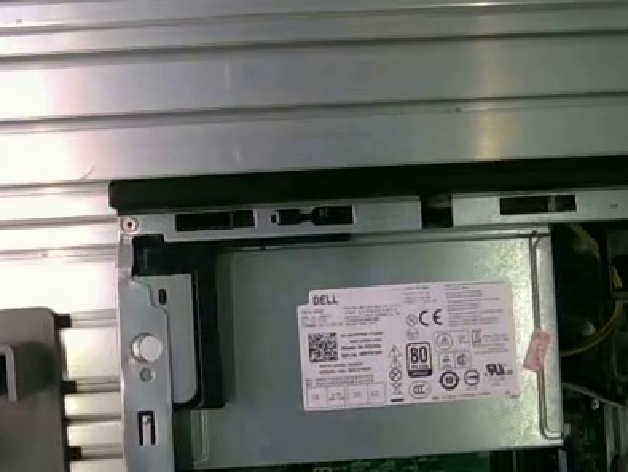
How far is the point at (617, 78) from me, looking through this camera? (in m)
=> approximately 0.413 m
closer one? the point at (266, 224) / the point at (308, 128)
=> the point at (266, 224)
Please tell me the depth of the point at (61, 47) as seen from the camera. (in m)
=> approximately 0.381 m
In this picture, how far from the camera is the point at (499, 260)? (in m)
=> approximately 0.231 m
